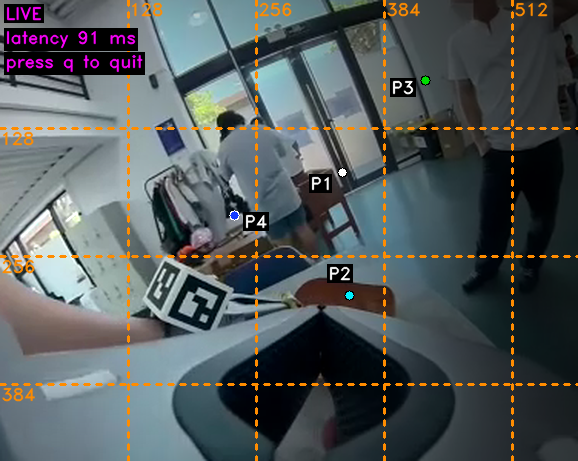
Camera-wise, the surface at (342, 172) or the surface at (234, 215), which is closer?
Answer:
surface at (234, 215)
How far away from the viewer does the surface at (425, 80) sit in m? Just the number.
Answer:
2.70
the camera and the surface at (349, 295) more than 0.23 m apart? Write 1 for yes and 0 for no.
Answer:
1
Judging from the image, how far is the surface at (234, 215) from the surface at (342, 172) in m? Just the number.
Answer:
1.72
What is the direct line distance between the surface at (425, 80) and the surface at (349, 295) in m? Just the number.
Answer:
3.78
